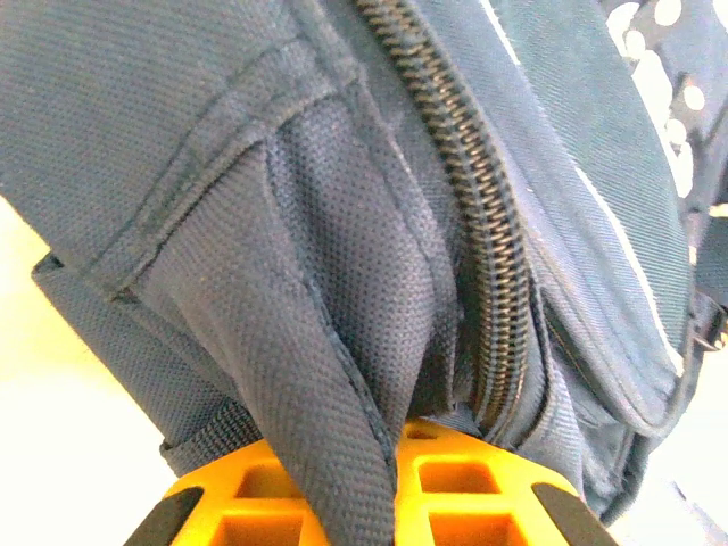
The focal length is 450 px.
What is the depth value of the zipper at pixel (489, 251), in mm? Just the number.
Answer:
65
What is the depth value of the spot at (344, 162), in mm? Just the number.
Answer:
58
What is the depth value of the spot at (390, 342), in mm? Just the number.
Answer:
62
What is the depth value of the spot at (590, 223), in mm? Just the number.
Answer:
138
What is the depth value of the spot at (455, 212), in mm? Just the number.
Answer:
65
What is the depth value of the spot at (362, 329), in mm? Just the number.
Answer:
62
